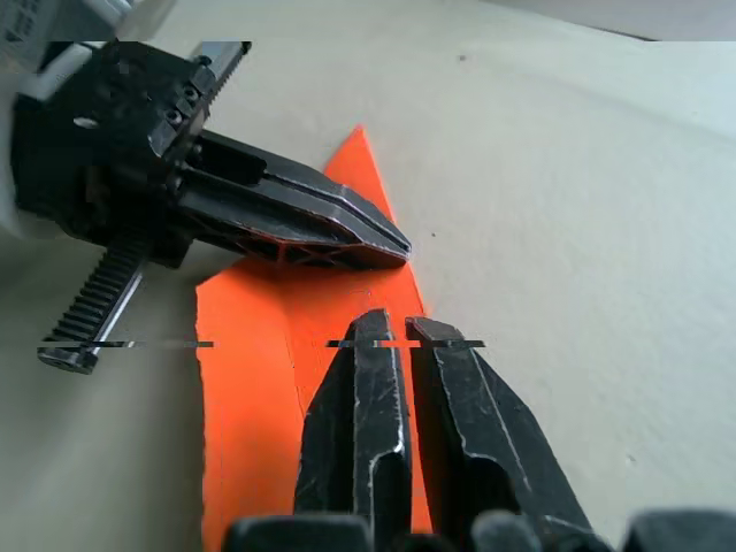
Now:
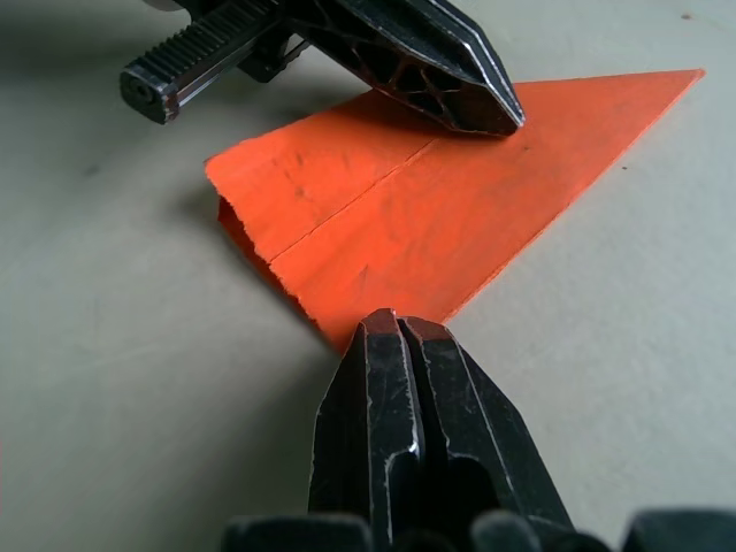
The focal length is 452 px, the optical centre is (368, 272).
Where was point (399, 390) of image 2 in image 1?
on the gripper
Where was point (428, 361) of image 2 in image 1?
on the gripper
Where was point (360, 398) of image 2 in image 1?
on the gripper
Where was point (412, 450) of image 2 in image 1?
on the gripper
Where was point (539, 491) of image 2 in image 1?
on the gripper
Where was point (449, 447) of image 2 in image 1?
on the gripper
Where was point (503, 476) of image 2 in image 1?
on the gripper
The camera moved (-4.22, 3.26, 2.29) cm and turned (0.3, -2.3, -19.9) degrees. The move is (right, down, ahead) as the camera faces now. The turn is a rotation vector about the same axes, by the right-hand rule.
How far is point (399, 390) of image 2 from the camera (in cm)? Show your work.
Match in image 1: it moves with the camera, so can't triangulate
Depth ≈ 6.7 cm
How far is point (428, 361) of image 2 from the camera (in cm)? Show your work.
Match in image 1: it moves with the camera, so can't triangulate
Depth ≈ 7.2 cm
